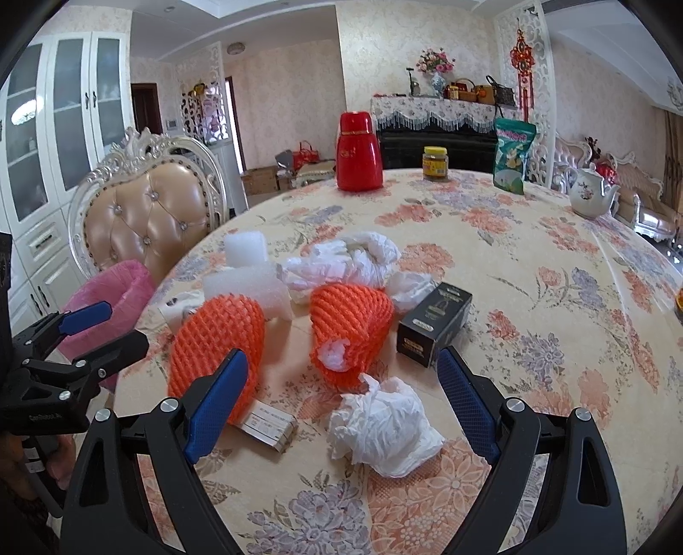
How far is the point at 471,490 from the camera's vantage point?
12.6 centimetres

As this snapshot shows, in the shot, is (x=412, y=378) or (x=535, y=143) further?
(x=535, y=143)

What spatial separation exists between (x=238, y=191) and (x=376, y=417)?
11.900 feet

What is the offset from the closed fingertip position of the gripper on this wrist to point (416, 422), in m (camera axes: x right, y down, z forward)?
(0.048, 0.058, 0.024)

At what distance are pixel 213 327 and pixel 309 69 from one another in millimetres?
4296

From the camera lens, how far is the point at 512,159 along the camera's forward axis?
2.050 feet

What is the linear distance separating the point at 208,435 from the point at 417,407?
133 mm

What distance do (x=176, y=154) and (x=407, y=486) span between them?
2.897 feet

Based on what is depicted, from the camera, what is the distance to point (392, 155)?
2.137m

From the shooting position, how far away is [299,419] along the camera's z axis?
0.194 m

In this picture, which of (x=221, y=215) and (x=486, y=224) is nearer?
(x=486, y=224)

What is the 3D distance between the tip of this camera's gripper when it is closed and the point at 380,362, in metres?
0.122

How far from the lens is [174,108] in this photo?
2.371m

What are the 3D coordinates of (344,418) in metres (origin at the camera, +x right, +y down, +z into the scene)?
(0.001, 0.087, 0.153)

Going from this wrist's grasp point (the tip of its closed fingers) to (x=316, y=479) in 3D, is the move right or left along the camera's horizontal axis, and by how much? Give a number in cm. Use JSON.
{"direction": "left", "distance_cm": 2.0}

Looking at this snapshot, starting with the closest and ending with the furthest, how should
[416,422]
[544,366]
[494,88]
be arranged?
[416,422]
[544,366]
[494,88]

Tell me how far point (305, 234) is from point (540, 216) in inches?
22.75

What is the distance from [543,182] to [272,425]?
276.3cm

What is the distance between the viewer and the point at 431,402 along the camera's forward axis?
0.196 metres

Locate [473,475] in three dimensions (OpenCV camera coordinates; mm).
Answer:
(94, 140, 136)

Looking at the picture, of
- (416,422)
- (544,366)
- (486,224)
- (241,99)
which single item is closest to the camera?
(416,422)

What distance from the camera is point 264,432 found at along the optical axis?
6.68 inches

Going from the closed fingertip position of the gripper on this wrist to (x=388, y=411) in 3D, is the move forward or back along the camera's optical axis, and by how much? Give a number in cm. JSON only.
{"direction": "forward", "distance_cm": 1.9}

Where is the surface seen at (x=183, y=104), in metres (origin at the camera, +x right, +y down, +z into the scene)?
(-2.153, -2.394, 2.444)

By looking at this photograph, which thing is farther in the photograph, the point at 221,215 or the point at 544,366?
the point at 221,215

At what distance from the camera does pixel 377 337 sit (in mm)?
226

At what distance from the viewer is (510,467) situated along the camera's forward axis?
4.5 cm
